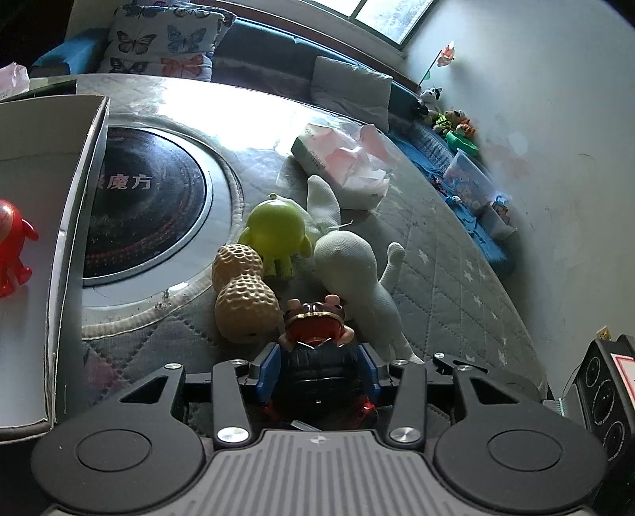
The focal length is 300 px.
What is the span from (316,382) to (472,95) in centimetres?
257.9

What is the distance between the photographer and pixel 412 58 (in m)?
2.24

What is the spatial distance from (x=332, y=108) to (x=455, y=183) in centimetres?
94.4

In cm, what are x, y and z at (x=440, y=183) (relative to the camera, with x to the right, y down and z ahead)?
(78.0, -61.8, 173.3)

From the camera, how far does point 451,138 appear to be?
1832mm

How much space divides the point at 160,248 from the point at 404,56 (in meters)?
3.24

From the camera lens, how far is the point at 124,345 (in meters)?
0.15

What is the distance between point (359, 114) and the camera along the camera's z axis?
1.75 metres

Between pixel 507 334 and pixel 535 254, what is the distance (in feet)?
5.46

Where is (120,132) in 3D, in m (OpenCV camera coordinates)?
(-0.247, -0.180, 0.268)

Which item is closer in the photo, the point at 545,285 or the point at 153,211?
the point at 153,211

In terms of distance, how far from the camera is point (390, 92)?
74.41 inches

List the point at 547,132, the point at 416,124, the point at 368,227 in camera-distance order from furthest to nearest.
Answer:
1. the point at 416,124
2. the point at 547,132
3. the point at 368,227

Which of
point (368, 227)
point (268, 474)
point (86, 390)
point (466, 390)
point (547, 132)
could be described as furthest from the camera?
point (547, 132)

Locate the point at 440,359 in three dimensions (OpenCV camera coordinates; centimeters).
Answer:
(8.6, 5.8, 19.3)

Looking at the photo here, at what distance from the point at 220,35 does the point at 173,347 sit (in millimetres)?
1763

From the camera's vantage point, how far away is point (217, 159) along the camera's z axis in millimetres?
317

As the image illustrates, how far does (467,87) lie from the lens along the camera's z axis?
6.005ft

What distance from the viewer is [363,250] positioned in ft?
0.79

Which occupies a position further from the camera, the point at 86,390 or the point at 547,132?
the point at 547,132

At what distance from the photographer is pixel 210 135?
0.34 m

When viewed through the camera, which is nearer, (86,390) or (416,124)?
(86,390)

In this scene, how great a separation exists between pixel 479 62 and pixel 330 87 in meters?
1.36
